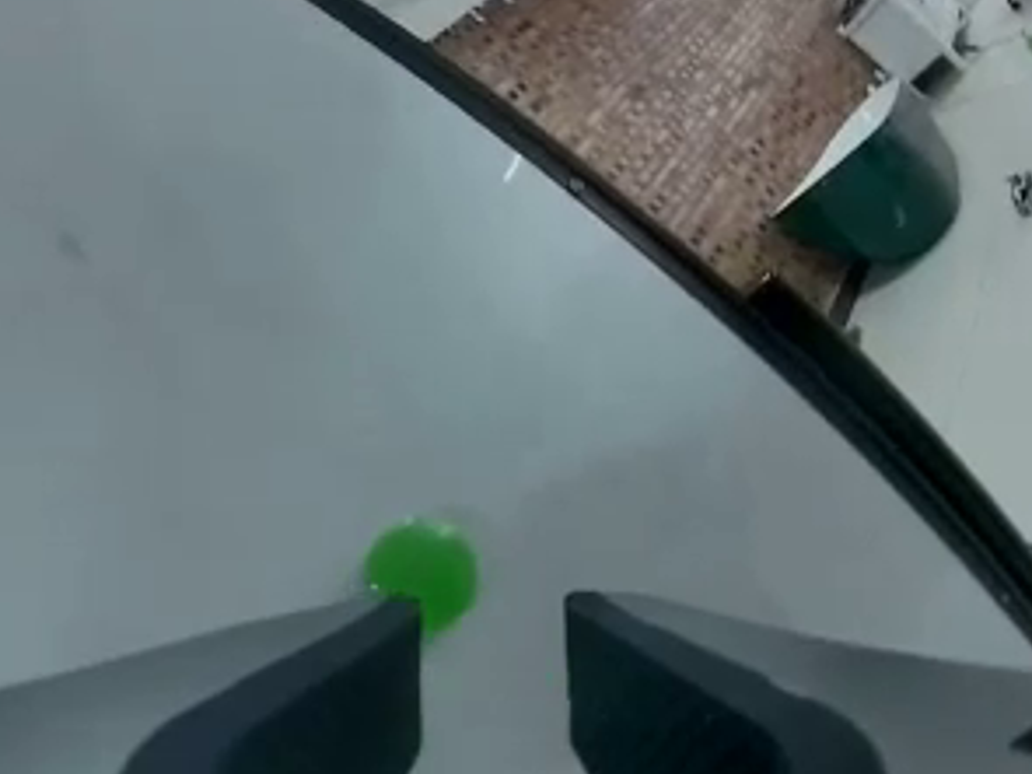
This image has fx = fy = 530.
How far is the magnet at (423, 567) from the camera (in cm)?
17.0
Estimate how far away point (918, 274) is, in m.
2.059
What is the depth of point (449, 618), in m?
0.156
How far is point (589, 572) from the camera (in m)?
0.179
